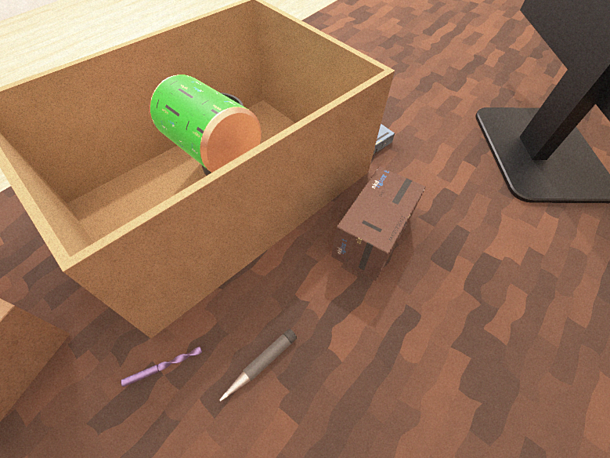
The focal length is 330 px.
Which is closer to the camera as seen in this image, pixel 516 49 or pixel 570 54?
pixel 570 54

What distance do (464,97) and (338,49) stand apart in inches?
13.85

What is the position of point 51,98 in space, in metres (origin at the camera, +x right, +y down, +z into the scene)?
(-0.293, -0.151, 0.379)

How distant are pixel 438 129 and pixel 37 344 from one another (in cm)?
64.1

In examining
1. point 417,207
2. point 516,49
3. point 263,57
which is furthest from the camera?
point 516,49

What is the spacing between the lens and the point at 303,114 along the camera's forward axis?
55.0cm

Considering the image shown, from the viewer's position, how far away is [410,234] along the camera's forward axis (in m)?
0.460

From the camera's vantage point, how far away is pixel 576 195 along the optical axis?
1.618 feet

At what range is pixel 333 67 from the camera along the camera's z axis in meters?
0.438

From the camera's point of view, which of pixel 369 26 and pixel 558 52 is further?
pixel 369 26

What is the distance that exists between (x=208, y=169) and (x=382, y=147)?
1.064 feet

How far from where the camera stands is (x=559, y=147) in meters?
0.551

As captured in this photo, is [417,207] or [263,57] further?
[263,57]

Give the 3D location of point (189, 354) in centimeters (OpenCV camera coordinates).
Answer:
(-12.5, 13.6, 35.8)

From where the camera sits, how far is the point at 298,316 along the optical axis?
39.2cm

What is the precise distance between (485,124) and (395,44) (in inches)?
12.16

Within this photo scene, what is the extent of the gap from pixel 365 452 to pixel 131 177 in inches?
18.68

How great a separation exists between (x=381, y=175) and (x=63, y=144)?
40.9 centimetres

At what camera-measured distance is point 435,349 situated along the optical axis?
37.4 cm

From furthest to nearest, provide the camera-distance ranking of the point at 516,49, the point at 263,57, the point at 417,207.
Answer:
the point at 516,49, the point at 263,57, the point at 417,207

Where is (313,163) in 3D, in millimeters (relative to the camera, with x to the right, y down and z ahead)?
(10, -77, 385)

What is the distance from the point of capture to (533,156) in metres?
0.530

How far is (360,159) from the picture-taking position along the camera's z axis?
47.2cm
